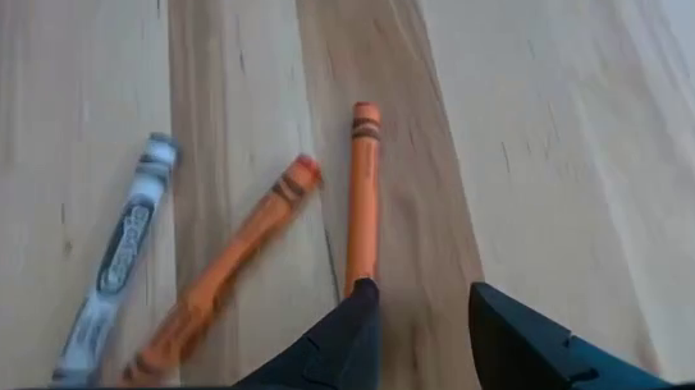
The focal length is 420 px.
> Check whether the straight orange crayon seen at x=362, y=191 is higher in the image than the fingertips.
yep
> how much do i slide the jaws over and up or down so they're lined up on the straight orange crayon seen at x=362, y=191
left 1.9 cm; up 2.3 cm
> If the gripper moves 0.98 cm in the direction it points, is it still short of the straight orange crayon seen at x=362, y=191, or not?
yep
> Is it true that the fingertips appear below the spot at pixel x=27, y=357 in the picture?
nope
